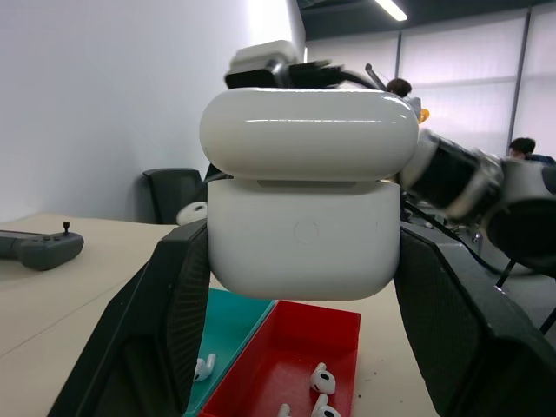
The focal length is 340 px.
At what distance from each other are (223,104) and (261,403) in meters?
0.23

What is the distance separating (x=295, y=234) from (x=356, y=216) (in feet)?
0.05

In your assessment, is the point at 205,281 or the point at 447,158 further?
the point at 447,158

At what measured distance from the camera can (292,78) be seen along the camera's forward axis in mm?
213

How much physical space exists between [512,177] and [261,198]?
27.5 cm

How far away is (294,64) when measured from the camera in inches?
8.37

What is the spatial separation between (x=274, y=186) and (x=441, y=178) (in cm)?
23.7

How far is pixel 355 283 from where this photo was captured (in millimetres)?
83

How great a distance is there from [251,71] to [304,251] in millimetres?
157

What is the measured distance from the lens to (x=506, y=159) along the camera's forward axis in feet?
0.95

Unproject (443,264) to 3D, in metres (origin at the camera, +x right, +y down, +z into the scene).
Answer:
(0.034, 0.011, 0.070)

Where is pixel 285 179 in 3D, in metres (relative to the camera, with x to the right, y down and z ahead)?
(0.002, -0.008, 0.083)

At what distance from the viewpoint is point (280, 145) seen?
76mm

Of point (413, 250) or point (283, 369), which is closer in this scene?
point (413, 250)

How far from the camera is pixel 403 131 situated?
7.5 centimetres

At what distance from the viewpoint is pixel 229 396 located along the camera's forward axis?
0.734ft

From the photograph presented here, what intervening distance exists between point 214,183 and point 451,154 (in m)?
0.25

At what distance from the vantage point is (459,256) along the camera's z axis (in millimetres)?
72

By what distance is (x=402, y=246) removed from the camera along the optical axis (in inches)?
3.53

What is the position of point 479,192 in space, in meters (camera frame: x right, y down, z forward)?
(0.165, -0.015, 0.275)

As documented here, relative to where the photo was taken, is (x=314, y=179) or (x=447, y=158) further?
(x=447, y=158)
